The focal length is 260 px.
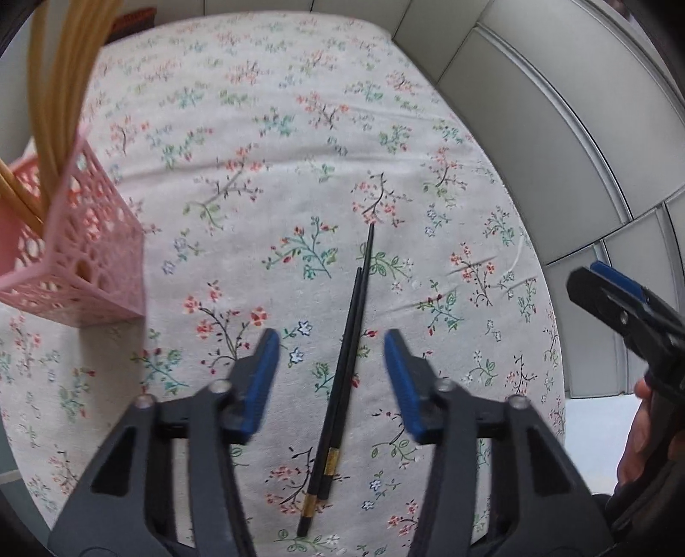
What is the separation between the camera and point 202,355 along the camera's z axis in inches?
5.51

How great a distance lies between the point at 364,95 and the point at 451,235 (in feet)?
0.605

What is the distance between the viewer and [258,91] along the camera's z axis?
0.713 ft

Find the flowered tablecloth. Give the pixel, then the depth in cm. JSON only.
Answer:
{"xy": [257, 129], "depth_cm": 20.2}

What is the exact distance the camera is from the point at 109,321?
127 millimetres

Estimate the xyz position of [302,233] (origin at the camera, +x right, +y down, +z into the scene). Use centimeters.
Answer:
(-2.0, -2.5, 18.0)

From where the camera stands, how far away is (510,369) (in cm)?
18.2

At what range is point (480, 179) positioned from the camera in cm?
24.6

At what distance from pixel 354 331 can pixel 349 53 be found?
36.4cm

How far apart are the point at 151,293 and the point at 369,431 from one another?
16.9cm

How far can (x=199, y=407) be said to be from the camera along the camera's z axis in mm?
63

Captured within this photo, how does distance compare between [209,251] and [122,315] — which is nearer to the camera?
[122,315]

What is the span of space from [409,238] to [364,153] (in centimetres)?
8.8

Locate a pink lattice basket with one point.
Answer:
(86,257)

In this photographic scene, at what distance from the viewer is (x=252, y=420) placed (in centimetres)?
6.6

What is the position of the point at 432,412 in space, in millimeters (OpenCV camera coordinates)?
(31, 44, 68)

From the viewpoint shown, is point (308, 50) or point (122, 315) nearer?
point (122, 315)

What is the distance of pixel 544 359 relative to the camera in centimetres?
19.2

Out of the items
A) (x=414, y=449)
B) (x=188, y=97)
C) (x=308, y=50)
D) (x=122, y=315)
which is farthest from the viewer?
(x=308, y=50)
